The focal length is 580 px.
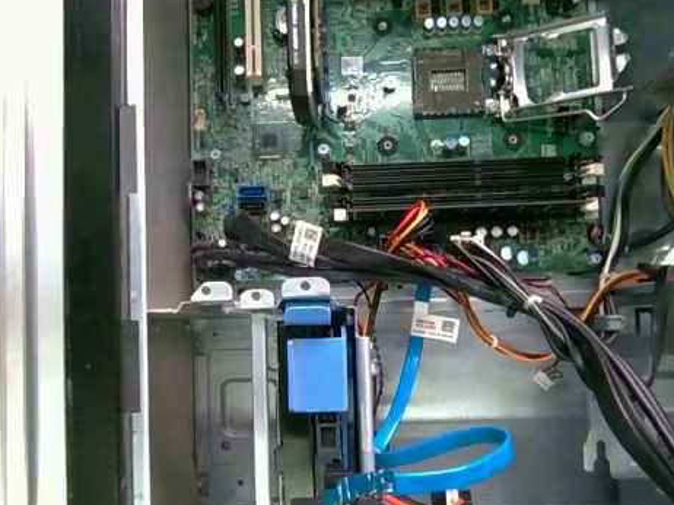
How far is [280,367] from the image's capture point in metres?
0.206

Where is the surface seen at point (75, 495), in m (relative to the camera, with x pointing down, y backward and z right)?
(0.081, -0.182, -0.087)

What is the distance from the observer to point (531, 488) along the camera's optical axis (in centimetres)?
34.8

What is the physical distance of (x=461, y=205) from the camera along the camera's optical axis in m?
0.326

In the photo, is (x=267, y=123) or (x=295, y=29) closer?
(x=295, y=29)

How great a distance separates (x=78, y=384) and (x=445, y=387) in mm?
232

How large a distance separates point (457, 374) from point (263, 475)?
0.185m

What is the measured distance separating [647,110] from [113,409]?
335mm

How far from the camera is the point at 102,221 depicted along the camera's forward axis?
0.194 meters

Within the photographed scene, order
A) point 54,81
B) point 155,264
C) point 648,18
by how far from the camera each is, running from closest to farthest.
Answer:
point 155,264, point 648,18, point 54,81

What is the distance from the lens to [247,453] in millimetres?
345

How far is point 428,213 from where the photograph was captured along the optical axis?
29.0 cm

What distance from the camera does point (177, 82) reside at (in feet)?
1.117

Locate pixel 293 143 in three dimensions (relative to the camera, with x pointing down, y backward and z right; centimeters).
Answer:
(-6.6, -35.9, -2.7)

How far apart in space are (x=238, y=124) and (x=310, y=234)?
0.395 feet

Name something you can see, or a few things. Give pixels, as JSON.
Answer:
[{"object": "flat blue wire", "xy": [445, 457]}]

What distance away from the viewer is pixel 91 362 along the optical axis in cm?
18.8

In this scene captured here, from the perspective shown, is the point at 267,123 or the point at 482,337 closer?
the point at 482,337
